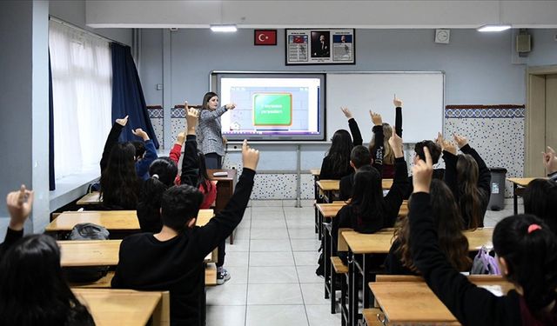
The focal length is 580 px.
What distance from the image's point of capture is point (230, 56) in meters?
8.94

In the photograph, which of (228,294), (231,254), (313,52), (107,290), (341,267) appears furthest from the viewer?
(313,52)

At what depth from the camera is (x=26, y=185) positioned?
435cm

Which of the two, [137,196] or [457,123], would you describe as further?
[457,123]

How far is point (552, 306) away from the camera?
158 cm

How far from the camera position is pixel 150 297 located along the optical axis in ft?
7.68

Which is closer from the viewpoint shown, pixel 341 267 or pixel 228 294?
pixel 341 267

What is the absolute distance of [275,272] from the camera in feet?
17.8

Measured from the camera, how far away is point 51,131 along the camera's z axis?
542cm

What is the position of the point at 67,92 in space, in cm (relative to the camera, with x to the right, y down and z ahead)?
(-232, -78, 637)

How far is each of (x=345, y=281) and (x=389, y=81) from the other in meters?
5.34

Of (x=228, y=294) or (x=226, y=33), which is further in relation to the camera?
(x=226, y=33)

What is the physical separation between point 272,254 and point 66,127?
8.66ft

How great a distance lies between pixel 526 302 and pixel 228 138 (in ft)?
24.6

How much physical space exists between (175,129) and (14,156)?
4710mm

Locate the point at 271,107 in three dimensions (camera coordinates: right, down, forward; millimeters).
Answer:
(-114, -858, 8922)

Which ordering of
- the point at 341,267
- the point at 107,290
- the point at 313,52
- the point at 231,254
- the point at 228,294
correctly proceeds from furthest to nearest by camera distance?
the point at 313,52
the point at 231,254
the point at 228,294
the point at 341,267
the point at 107,290

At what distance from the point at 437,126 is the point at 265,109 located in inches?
106

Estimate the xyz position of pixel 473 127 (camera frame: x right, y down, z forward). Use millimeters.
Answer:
(3061, -562, 9117)

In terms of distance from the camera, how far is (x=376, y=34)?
8938 mm

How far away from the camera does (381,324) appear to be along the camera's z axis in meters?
2.83

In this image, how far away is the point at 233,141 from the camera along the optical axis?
8.92 meters

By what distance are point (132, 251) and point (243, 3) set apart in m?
4.52
